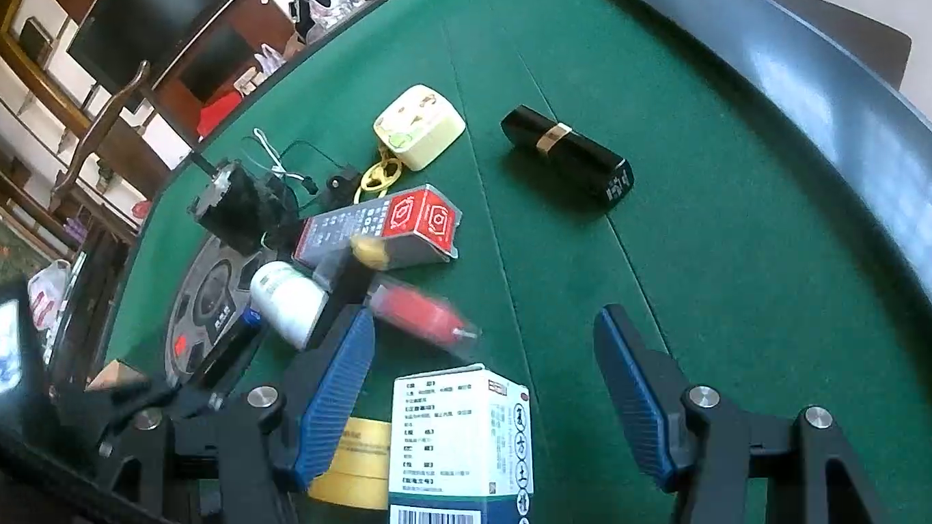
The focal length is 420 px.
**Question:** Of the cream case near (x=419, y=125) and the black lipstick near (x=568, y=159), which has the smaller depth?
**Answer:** the black lipstick

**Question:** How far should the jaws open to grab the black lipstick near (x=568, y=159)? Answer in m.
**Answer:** 0.02 m

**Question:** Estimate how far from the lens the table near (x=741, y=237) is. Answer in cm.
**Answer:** 13 cm

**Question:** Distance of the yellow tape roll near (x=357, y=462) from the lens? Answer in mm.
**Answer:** 115 mm

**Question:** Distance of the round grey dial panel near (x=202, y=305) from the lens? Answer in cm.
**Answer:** 30 cm

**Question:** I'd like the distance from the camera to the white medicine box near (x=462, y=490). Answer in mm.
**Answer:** 96 mm

